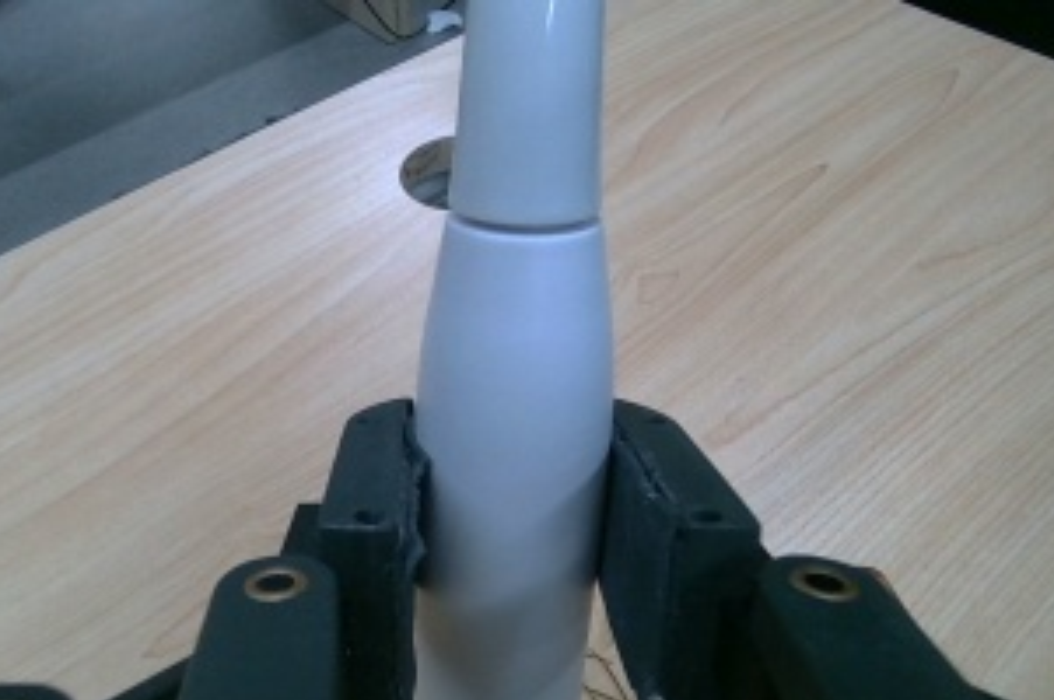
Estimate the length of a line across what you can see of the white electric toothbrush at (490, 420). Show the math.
Physical size ≈ 2.3 cm
Edge pixels: (418, 420), (611, 420)
Size in pixels = 611 - 418 = 193 px
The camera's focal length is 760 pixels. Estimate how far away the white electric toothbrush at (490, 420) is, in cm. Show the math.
Depth = focal length · physical size / size in pixels = 760 · 2.3 / 193 = 9.1 cm
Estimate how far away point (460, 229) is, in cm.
8.5
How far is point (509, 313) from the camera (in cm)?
8.3
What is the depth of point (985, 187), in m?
0.294
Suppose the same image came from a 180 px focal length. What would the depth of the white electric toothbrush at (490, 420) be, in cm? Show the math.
Depth = focal length · physical size / size in pixels = 180 · 2.3 / 193 = 2.1 cm
